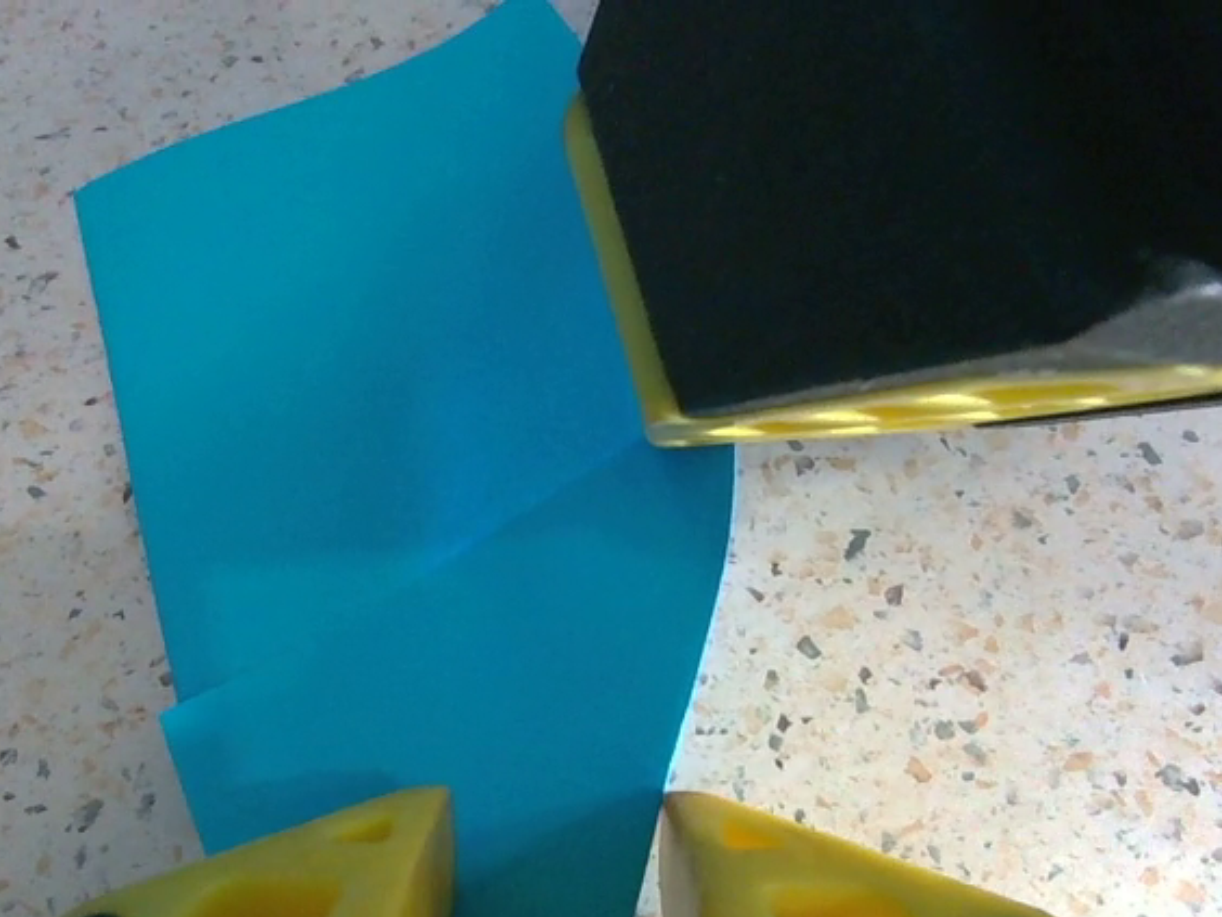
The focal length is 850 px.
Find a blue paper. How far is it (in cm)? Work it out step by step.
Location: (438, 573)
Endpoints: (154, 585), (731, 489)
Size in the image = √((731 - 154)² + (585 - 489)²) = 585 px
Physical size ≈ 8.9 cm
Depth = focal length × physical size / size in the image = 850 × 8.9 / 585 = 12.9 cm
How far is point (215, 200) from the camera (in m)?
0.15
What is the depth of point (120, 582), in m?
0.13
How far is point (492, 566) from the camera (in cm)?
12.6
